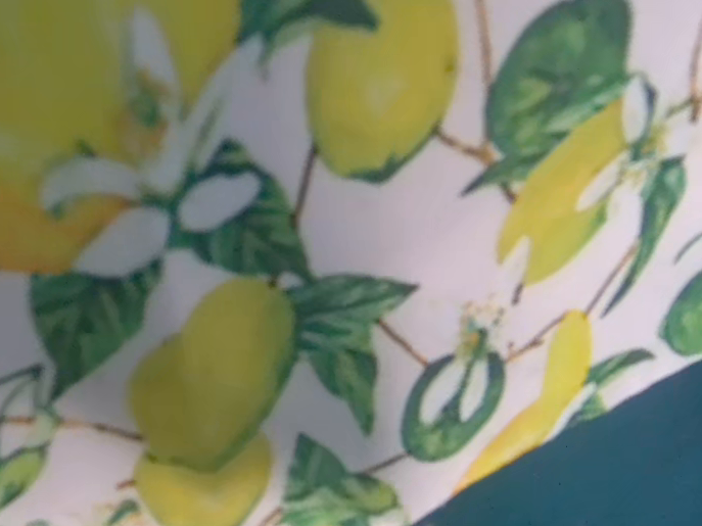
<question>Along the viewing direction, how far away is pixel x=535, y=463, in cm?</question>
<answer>approximately 16.0 centimetres</answer>
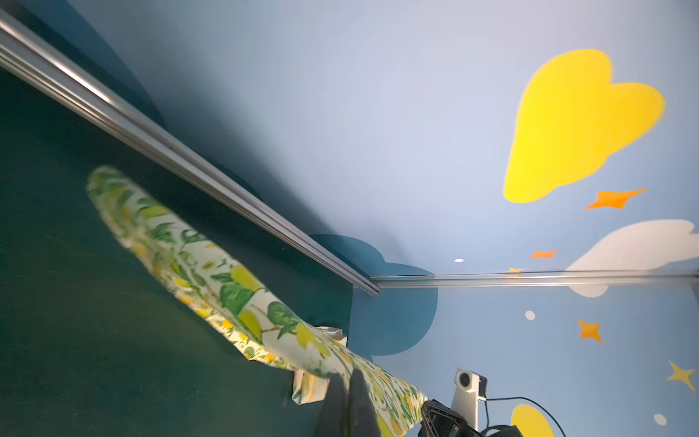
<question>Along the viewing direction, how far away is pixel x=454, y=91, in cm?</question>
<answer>approximately 25.1 centimetres</answer>
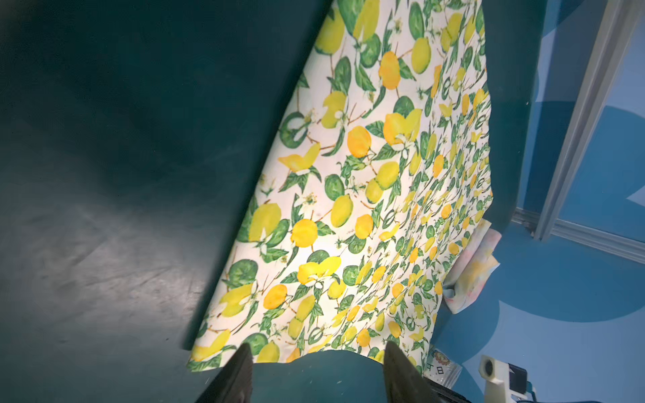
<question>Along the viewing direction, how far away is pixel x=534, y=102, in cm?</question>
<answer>approximately 44.4 centimetres</answer>
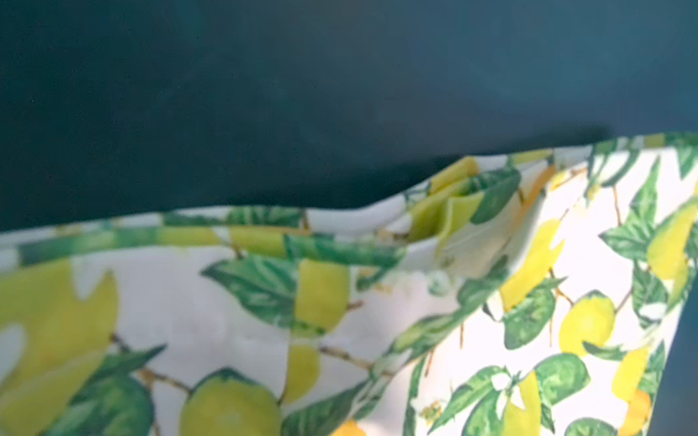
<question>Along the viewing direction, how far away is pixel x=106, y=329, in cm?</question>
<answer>approximately 6.3 centimetres</answer>
